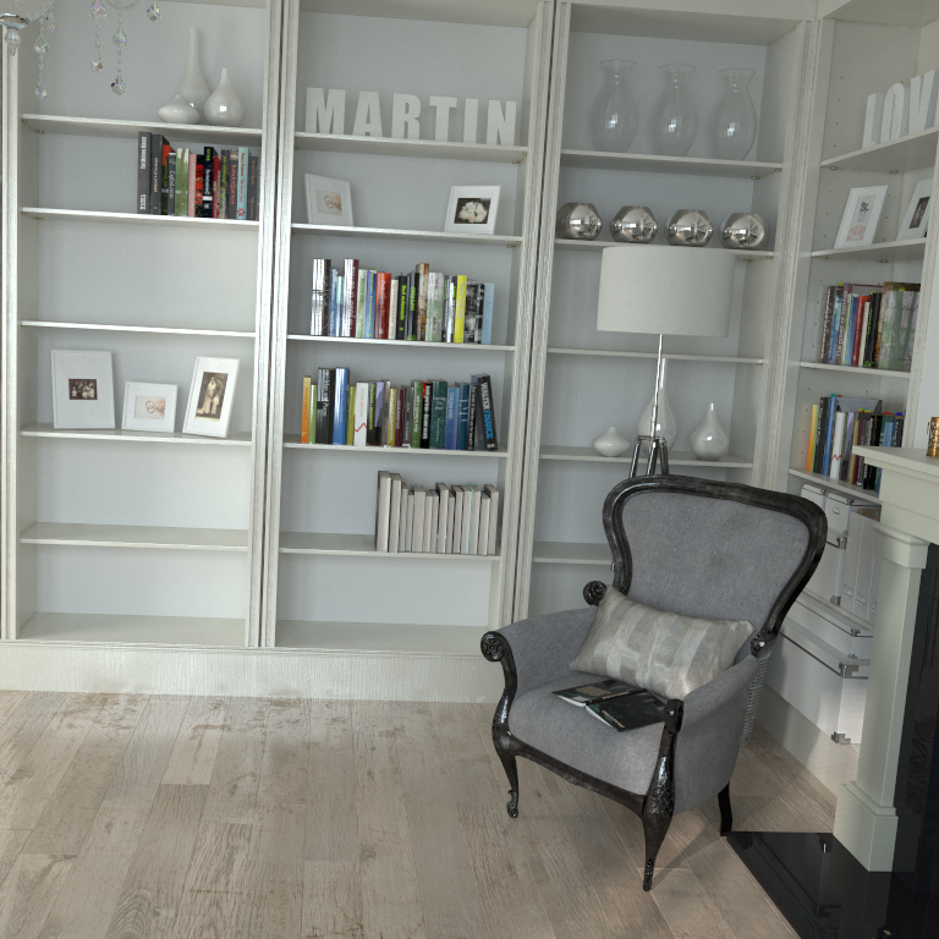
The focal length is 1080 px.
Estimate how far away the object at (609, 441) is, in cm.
423.4
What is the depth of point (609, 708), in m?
3.06
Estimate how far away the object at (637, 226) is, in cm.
415.2
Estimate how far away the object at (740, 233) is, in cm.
418.4
